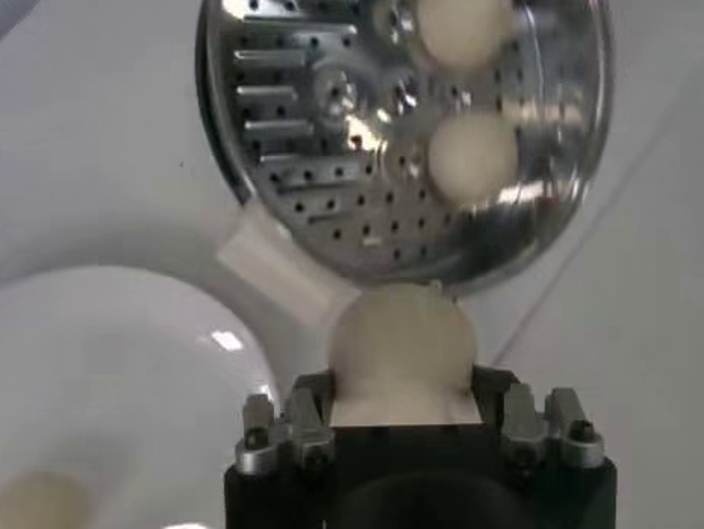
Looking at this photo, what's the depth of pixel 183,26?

47.2 cm.

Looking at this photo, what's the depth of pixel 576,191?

36.6 cm.

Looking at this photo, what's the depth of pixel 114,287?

46.2 cm.

